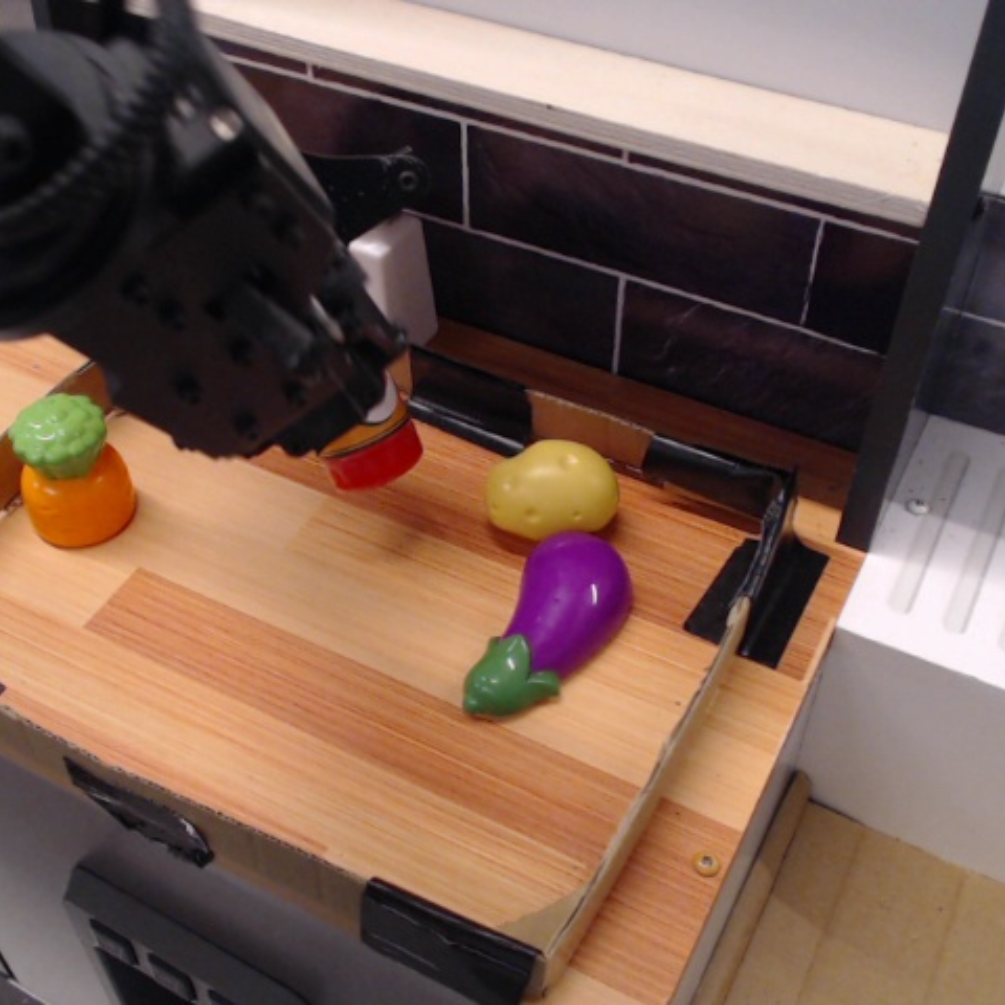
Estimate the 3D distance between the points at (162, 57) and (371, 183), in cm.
16.7
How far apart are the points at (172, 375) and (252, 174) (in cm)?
4.6
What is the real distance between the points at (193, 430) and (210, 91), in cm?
7.2
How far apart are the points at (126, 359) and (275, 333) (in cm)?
2.9
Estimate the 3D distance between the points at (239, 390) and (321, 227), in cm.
4.2
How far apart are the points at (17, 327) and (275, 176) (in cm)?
4.4
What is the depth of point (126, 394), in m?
0.220
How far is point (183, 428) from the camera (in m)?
0.238
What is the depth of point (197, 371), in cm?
22.5
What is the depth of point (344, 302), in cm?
26.1
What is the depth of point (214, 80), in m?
0.188
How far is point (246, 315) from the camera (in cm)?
21.9
